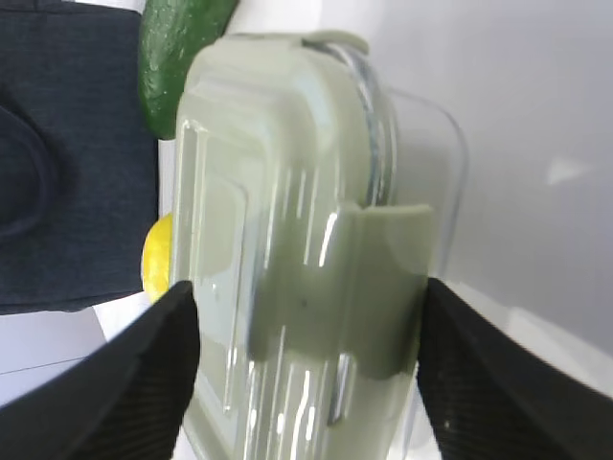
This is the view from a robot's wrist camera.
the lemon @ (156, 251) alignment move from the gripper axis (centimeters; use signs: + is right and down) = (-7.8, 5.1)
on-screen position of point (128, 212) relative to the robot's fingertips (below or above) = above
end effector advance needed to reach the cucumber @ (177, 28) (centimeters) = 17.8
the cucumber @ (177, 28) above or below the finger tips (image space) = above
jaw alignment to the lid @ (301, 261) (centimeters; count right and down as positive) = (-0.1, -2.3)
